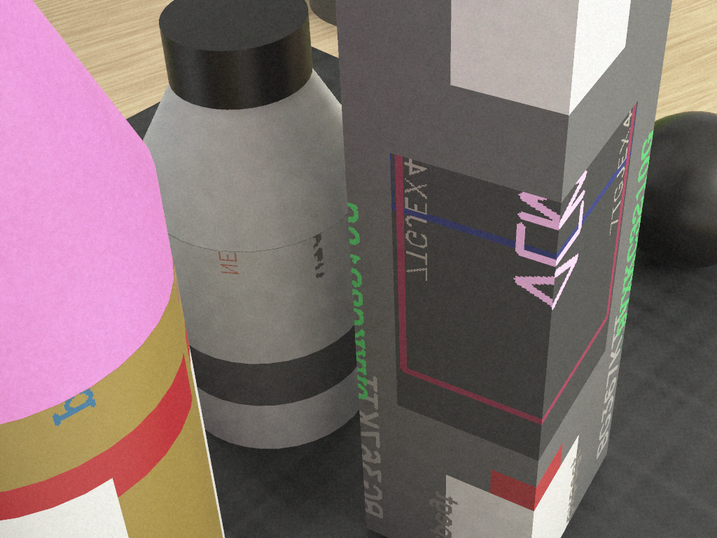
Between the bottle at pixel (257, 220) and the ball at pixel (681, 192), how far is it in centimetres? ~12.1 cm
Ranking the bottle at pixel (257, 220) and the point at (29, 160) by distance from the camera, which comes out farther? the bottle at pixel (257, 220)
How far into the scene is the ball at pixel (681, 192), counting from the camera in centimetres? ~29.4 cm
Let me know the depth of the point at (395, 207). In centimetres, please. ~19.3 cm
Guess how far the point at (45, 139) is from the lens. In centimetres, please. ~13.8 cm
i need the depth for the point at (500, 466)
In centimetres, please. ~21.8 cm
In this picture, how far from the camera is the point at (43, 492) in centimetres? ~15.6 cm
